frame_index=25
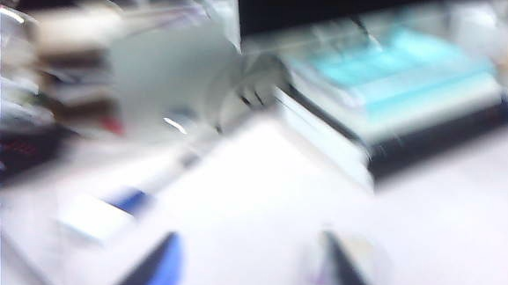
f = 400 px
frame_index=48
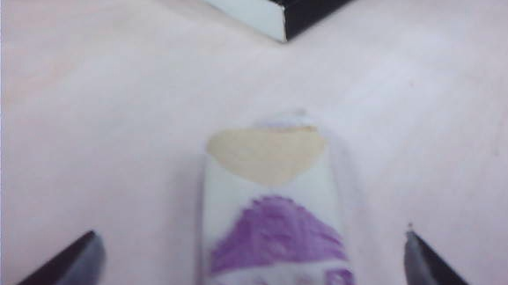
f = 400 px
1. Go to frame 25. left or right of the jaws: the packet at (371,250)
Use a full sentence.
The packet at (371,250) is positioned to the gripper's right.
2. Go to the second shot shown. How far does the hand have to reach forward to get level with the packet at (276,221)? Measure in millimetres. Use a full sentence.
The forward offset of the packet at (276,221) from the gripper's fingertips along the gripper's axis is 35 mm.
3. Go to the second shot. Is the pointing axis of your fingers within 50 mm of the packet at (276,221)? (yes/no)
Yes.
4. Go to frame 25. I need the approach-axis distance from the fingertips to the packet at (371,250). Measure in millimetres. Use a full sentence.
The remaining forward travel before the fingers are even with the packet at (371,250) is 196 mm.
